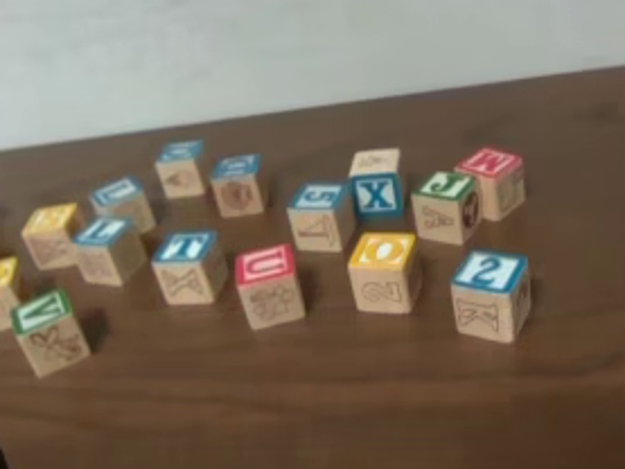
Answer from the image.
I need the width of the small green-lettered wooden cube seen at 46,328. Give it in inches.
Answer: Around 1.1 inches.
